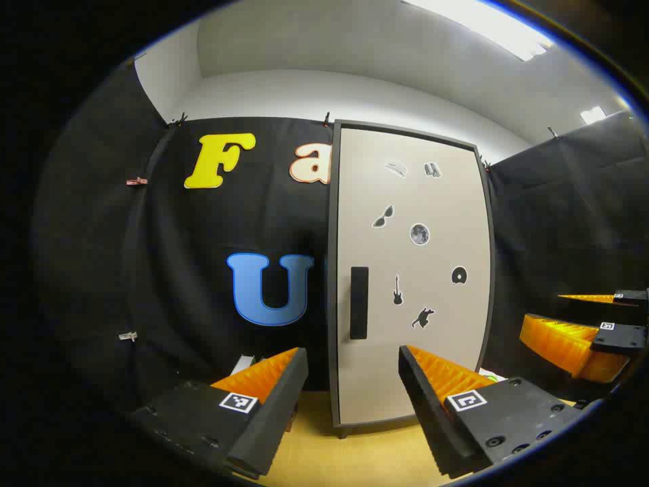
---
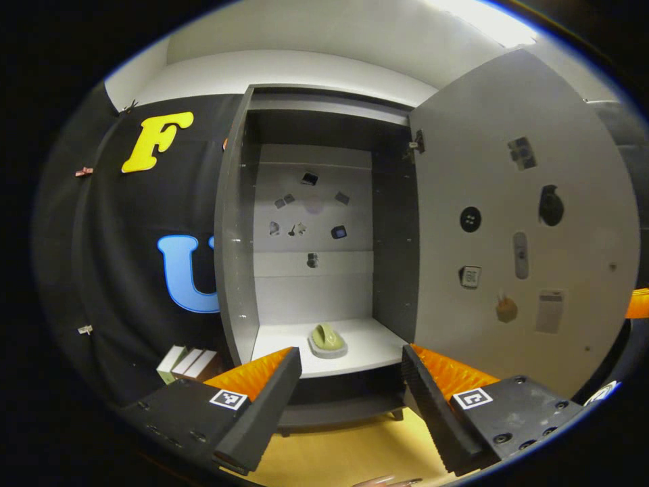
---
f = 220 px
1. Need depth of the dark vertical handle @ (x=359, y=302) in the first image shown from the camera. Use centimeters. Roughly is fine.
Around 35 cm
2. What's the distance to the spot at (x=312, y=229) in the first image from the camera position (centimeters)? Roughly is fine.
Around 89 cm
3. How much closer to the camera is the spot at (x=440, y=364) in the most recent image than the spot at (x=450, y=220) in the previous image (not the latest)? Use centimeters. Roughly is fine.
30 cm
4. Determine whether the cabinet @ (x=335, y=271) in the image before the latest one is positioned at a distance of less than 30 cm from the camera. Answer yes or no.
No
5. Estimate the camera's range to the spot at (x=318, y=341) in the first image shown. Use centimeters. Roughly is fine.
Around 81 cm
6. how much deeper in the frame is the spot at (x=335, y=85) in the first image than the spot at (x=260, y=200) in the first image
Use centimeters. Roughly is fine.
Around 22 cm
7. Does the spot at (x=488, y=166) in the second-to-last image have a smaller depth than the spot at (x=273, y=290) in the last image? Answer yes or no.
No
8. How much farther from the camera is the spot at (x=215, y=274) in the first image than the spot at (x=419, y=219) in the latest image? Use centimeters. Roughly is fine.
40 cm
